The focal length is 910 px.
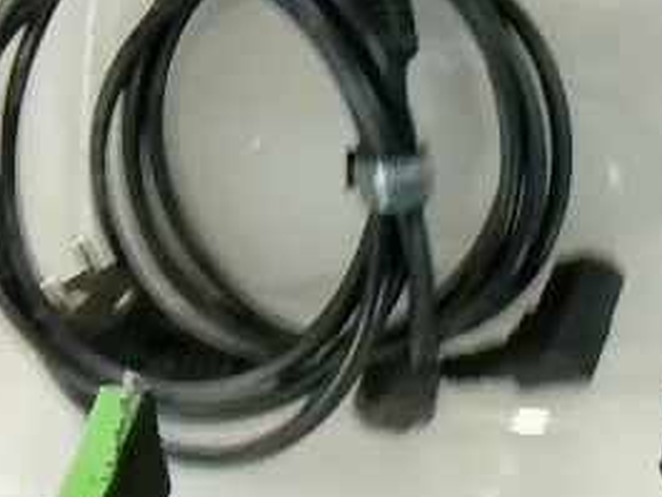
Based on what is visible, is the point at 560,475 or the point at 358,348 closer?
the point at 358,348

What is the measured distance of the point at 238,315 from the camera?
0.290 meters

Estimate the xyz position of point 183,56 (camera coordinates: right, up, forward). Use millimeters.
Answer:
(-49, 63, 293)

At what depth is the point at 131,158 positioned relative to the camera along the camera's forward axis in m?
0.285

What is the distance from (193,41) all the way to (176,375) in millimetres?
110

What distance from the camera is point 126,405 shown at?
5.29 inches

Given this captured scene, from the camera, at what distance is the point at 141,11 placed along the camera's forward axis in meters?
0.290

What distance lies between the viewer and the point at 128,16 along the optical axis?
0.958 feet

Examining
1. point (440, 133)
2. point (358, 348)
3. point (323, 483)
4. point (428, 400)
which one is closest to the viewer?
point (358, 348)

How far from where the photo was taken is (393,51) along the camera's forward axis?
8.29 inches

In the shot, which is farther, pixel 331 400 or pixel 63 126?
pixel 63 126

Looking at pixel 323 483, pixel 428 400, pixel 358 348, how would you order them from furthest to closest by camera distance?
pixel 323 483
pixel 428 400
pixel 358 348

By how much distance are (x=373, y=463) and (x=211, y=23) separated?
0.163 metres

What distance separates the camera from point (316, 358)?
23.1cm

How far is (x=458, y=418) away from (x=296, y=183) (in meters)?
0.098

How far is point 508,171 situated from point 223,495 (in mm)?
172

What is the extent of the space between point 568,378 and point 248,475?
141mm

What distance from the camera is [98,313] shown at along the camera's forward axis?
0.275 metres

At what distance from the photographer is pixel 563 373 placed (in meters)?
0.243

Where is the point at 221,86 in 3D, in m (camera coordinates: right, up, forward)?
(-0.037, 0.053, 0.293)

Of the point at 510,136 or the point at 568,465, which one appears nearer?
the point at 510,136

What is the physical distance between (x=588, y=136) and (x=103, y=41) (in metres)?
0.163

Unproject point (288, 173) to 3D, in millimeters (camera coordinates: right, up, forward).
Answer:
(-14, 24, 294)
